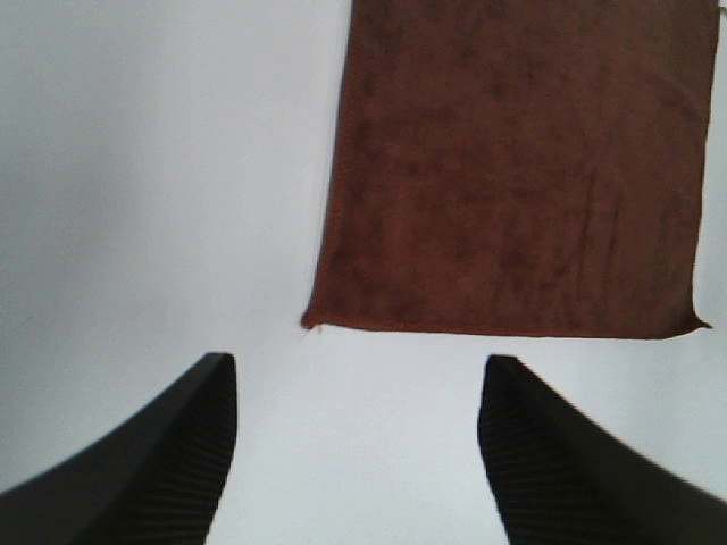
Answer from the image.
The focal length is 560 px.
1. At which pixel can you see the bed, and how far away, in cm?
There isn't a bed in this view.
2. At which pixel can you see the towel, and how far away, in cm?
<517, 170>, 31.6 cm
